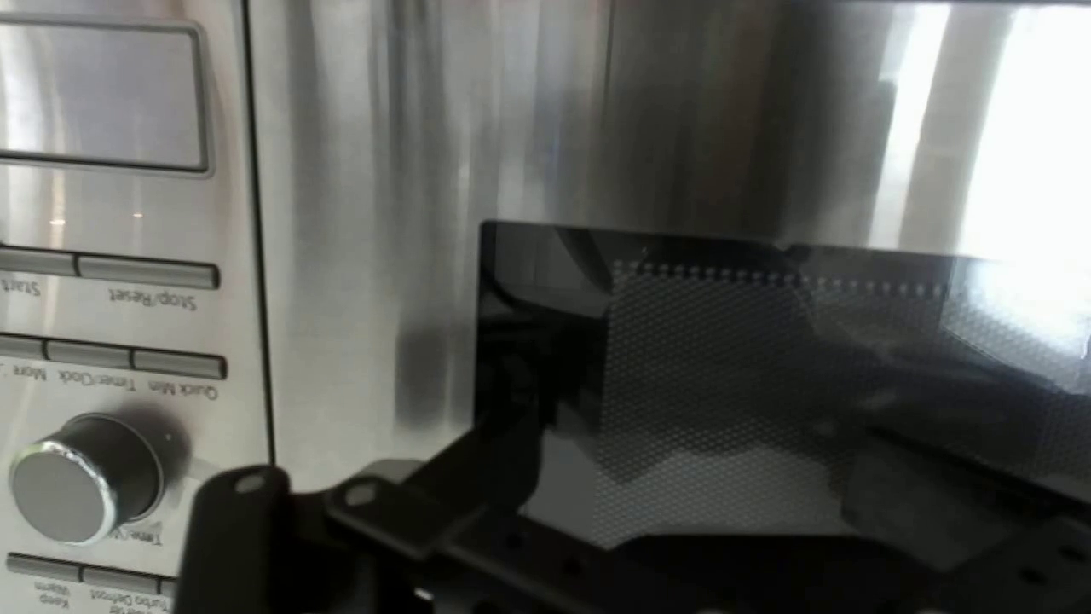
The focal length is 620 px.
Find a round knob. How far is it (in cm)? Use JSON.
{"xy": [85, 476], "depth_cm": 14.7}
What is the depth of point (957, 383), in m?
0.135
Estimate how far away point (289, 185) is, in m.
0.139
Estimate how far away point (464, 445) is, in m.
0.111
